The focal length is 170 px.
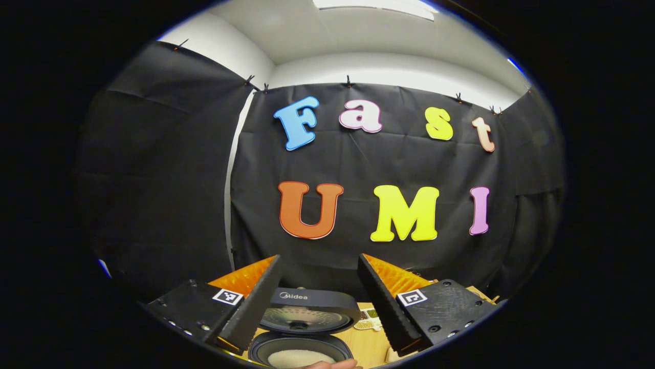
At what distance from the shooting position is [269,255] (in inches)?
25.77

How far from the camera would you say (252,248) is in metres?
0.686

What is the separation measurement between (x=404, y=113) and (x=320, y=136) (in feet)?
1.485

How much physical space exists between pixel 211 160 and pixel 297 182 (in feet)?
1.440

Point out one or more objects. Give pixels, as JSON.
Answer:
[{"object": "rice cooker", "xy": [307, 312]}]

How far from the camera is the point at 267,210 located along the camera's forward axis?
27.85 inches

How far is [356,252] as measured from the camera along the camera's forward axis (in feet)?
2.062

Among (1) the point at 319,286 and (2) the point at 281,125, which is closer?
(1) the point at 319,286

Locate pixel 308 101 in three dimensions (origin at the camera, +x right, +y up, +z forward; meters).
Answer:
(-0.101, 0.522, 0.774)

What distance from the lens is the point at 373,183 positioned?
678 mm

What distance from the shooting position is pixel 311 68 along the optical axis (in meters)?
0.858

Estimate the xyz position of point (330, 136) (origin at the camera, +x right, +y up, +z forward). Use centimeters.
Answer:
(1.6, 26.7, 73.8)

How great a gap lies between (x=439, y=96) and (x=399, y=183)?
0.707 m

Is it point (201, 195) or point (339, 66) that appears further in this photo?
point (339, 66)

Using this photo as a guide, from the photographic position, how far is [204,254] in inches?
21.60

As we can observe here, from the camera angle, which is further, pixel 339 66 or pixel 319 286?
pixel 339 66

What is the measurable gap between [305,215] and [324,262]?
247 millimetres

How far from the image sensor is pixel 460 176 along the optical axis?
0.592 m
